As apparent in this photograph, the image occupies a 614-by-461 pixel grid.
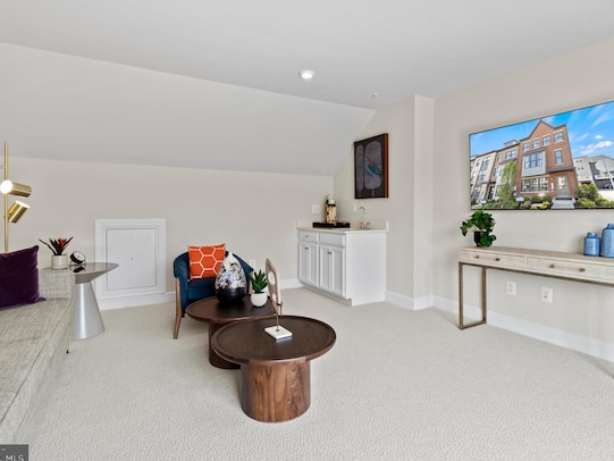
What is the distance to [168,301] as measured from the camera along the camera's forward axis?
4.55 m

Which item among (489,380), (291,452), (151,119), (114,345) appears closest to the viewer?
(291,452)

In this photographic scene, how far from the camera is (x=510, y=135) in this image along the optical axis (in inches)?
130

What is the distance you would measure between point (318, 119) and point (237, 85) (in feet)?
3.75

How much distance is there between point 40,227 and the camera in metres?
3.98

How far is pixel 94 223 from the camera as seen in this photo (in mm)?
4191

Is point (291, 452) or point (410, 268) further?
point (410, 268)

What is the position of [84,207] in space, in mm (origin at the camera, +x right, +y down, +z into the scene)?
(-2398, -252, 4153)

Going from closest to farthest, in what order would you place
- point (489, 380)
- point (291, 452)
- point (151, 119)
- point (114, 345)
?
point (291, 452), point (489, 380), point (114, 345), point (151, 119)

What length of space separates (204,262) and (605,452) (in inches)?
129

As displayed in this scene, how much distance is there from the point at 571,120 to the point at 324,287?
3016 mm

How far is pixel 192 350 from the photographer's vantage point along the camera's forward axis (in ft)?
9.80

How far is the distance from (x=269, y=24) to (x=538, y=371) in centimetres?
292

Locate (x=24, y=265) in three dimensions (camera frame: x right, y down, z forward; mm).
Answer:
(-1937, 237, 2650)

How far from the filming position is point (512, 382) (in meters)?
2.40

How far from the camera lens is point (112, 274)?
4.28 m

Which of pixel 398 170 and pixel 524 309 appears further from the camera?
pixel 398 170

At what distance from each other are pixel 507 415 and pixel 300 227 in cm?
368

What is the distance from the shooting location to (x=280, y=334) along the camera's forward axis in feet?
7.26

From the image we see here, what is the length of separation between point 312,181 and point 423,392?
3.65m

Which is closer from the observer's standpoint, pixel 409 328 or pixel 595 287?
pixel 595 287

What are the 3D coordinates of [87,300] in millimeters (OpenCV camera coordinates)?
(-1889, 602, 3328)

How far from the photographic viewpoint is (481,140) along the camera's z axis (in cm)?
355
